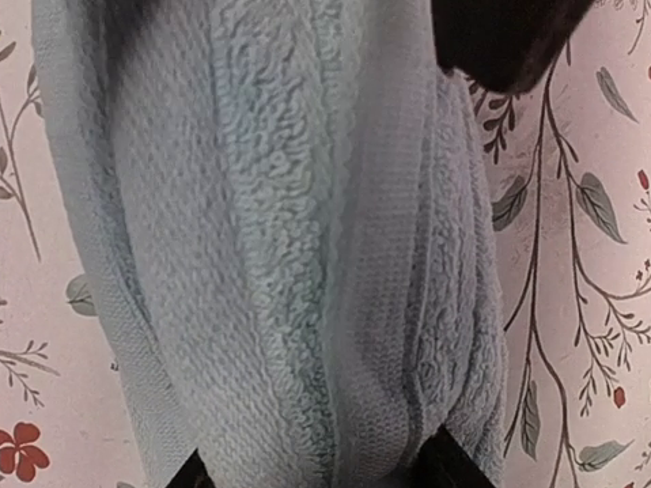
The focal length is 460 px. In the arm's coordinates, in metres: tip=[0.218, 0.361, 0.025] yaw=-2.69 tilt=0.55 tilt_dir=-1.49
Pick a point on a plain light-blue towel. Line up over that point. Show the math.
Plain light-blue towel: at (264, 139)
Spot straight below the gripper: (325, 447)
Gap right in the picture ≈ -0.015 m
Gap up in the picture ≈ 0.059 m
Picture right, in the arm's axes = (cos(yaw), sin(yaw)) = (cos(-2.69), sin(-2.69)) = (-0.900, -0.436)
Picture up, in the arm's axes = (-sin(yaw), cos(yaw)) = (0.436, -0.900)
Move = gap right × picture right + gap up × picture up = -0.015 × (-0.900, -0.436) + 0.059 × (0.436, -0.900) = (0.039, -0.047) m
New position = tip + move = (0.218, 0.361) + (0.039, -0.047) = (0.257, 0.314) m
Length of the move = √(0.039² + (-0.047)²) = 0.061 m
Lined up to begin with (within 0.02 m)? 0.061 ≥ 0.02, so no
